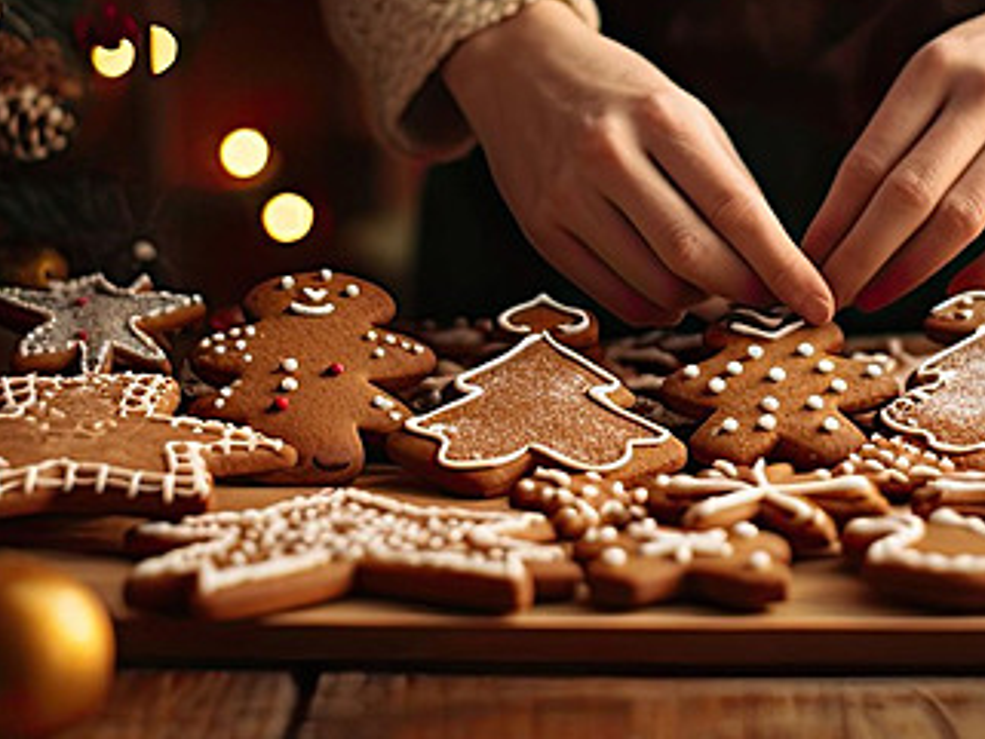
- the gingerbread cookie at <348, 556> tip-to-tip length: 12.5 cm
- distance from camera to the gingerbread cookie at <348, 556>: 87.9 cm
